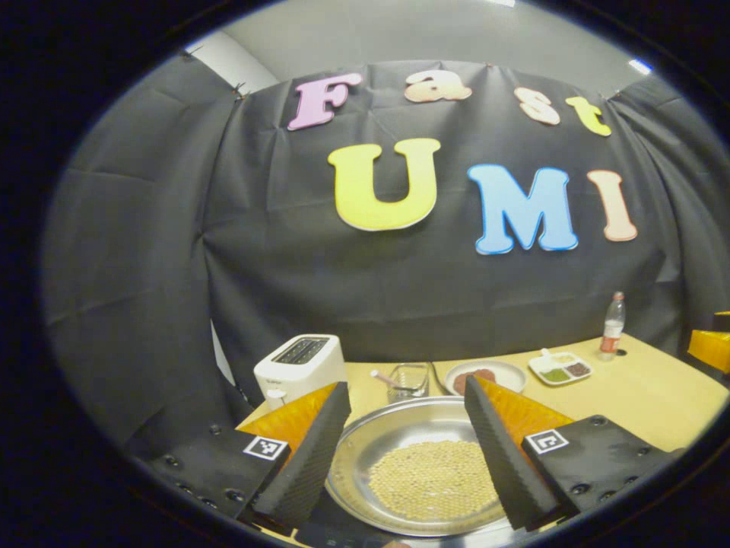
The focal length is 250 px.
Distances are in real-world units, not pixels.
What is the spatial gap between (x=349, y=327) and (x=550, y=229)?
76.3 centimetres

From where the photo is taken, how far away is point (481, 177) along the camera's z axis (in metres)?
0.650

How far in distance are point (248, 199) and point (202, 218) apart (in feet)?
0.698

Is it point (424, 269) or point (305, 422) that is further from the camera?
point (424, 269)

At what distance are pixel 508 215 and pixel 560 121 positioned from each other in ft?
2.035

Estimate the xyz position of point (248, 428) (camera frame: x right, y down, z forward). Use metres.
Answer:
(-0.060, 0.082, 0.084)

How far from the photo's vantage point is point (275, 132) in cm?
78.6

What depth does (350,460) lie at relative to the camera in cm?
25.4

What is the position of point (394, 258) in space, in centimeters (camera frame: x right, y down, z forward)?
(8.6, -5.3, 71.6)

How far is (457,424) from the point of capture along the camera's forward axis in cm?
30.2

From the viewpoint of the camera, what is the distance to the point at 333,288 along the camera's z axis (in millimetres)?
756

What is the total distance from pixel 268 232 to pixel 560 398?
1.016 metres

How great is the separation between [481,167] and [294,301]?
2.587ft

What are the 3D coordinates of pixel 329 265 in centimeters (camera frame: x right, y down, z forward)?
(-11.1, -3.1, 75.2)

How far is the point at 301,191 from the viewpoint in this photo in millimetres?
760

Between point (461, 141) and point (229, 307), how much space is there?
1048mm

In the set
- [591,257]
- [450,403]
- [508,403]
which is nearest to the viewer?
[508,403]

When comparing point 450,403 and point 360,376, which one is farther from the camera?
point 360,376

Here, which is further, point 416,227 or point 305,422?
point 416,227

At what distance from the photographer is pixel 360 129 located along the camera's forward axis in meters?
0.731

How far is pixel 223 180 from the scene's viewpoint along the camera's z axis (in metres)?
0.793

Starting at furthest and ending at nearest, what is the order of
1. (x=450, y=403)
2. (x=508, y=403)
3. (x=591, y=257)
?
1. (x=591, y=257)
2. (x=450, y=403)
3. (x=508, y=403)

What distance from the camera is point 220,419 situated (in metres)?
0.601
